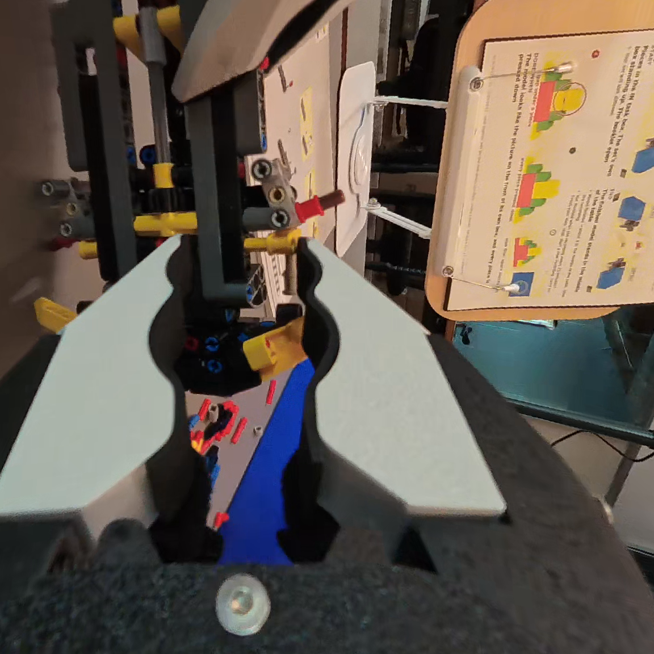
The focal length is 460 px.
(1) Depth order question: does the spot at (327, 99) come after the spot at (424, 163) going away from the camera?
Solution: No.
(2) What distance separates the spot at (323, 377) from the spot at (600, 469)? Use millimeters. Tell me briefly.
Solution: It's about 5605 mm.
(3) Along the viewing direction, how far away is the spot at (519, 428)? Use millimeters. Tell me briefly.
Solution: Its depth is about 82 mm.
